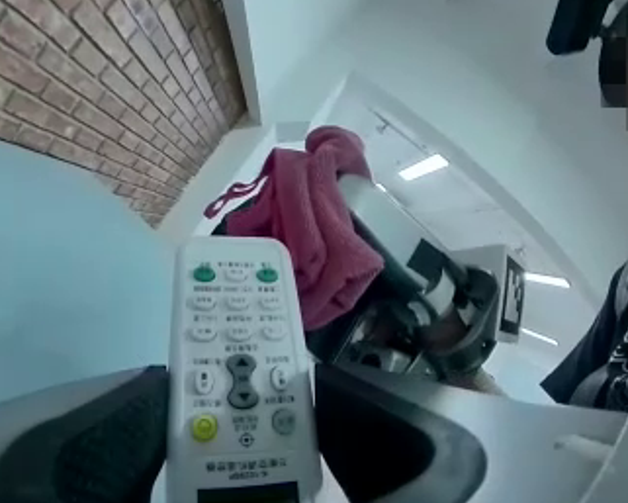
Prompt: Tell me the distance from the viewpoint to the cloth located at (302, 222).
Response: 12.6 centimetres

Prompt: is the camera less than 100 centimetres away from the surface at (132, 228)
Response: yes

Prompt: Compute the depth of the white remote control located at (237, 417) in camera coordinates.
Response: 8.1 centimetres

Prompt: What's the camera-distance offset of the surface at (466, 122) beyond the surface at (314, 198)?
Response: 181.8 centimetres

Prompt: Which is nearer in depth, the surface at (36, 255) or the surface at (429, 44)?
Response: the surface at (36, 255)

